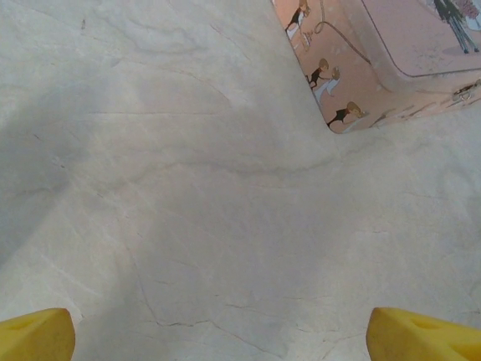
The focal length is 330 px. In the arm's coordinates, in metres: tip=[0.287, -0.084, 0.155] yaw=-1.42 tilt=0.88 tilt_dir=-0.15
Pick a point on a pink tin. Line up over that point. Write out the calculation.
Pink tin: at (383, 62)
Going straight down, the gripper lands at: (148, 328)
Gap right in the picture ≈ 0.150 m
Gap up in the picture ≈ 0.186 m
Picture right, in the arm's axes = (cos(yaw), sin(yaw)) = (cos(-1.42), sin(-1.42)) = (0.150, -0.989)
Picture up, in the arm's axes = (-sin(yaw), cos(yaw)) = (0.989, 0.150)
Move = gap right × picture right + gap up × picture up = 0.150 × (0.150, -0.989) + 0.186 × (0.989, 0.150) = (0.206, -0.120) m
New position = tip + move = (0.287, -0.084) + (0.206, -0.120) = (0.493, -0.204) m
Distance to move = √(0.206² + (-0.120)²) = 0.238 m
Lined up before the move (within 0.02 m)? 0.238 ≥ 0.02, so no
